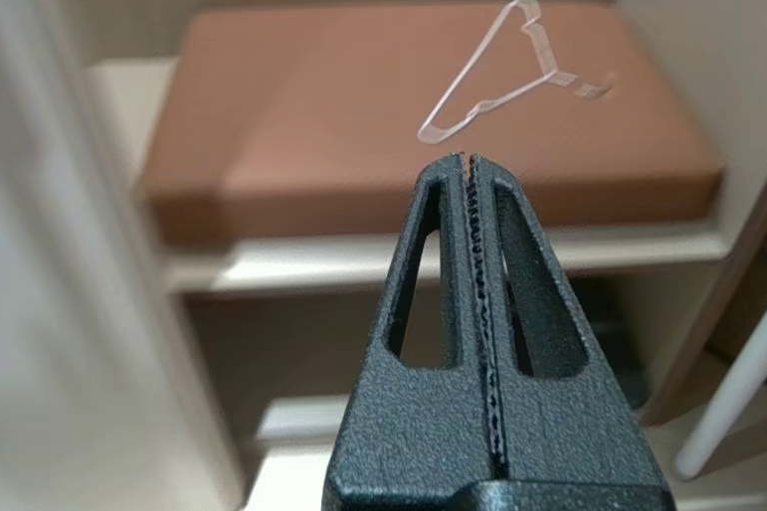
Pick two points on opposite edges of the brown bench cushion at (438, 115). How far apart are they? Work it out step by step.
True size ~ 66.6 cm
Opposite edges: (152, 132), (682, 102)
Apparent size = sqrt((682 - 152)**2 + (132 - 102)**2) = 531 px
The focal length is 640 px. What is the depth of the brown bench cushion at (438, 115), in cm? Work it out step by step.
Distance from the camera = focal length * true size / apparent size = 640 * 66.6 / 531 = 80.3 cm
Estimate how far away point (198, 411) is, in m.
0.747
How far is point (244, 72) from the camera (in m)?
0.856
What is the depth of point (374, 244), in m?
0.765
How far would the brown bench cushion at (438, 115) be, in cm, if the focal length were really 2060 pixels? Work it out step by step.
Distance from the camera = focal length * true size / apparent size = 2060 * 66.6 / 531 = 258.4 cm
